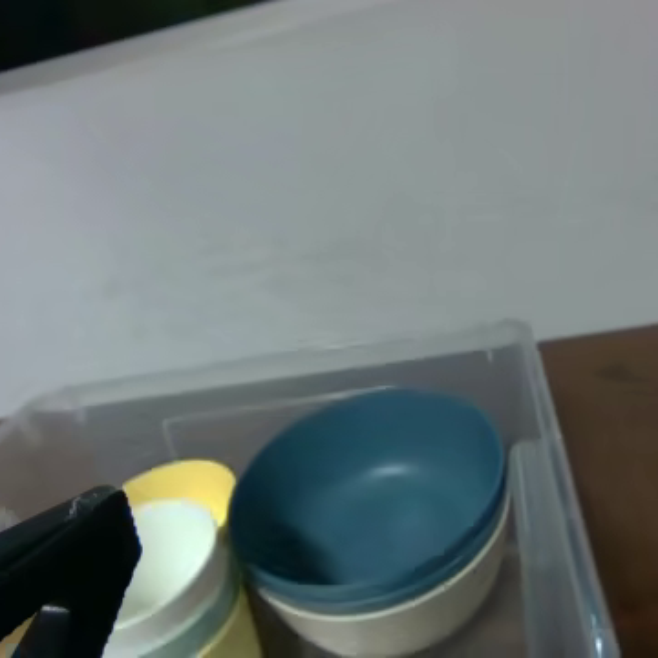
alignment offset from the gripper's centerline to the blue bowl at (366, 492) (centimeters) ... left by 3.2; down by 20.3
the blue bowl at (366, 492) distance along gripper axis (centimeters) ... 25.3
